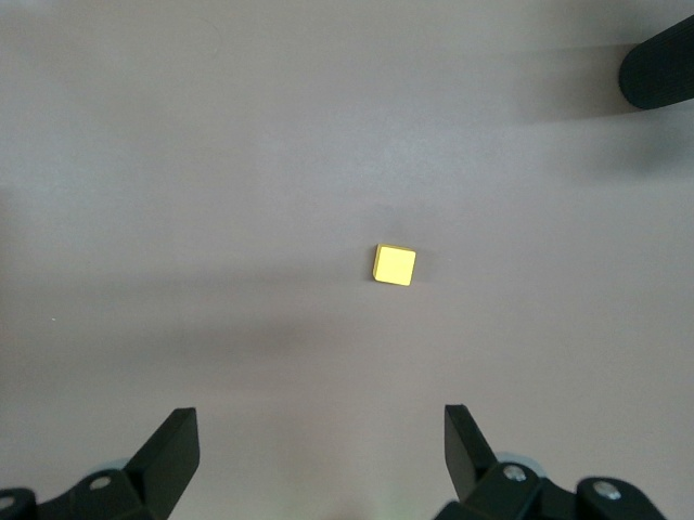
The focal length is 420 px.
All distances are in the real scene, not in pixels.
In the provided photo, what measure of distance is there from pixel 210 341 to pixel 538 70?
638mm

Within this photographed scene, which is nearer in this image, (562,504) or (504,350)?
(562,504)

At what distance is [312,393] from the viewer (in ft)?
2.20

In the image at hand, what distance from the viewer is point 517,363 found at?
669mm

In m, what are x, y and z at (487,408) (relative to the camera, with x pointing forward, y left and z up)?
(0.679, -0.224, -0.240)

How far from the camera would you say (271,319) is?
0.65 m

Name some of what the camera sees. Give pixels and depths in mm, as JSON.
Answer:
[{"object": "block", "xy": [395, 264], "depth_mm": 599}]

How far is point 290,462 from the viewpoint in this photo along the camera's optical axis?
68.7 cm

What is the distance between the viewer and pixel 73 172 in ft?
2.02

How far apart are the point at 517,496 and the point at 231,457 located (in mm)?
685

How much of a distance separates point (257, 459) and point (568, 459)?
0.52 metres

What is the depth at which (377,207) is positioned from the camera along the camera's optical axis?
0.63 meters

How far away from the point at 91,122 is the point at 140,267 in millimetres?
220

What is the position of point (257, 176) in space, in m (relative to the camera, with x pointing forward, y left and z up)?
(0.621, 0.136, 0.127)

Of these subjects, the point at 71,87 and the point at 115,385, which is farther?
the point at 115,385

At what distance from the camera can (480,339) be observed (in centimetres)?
66.3

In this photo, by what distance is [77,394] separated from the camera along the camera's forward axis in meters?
0.66

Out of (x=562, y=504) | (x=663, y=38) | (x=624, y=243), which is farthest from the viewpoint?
(x=624, y=243)
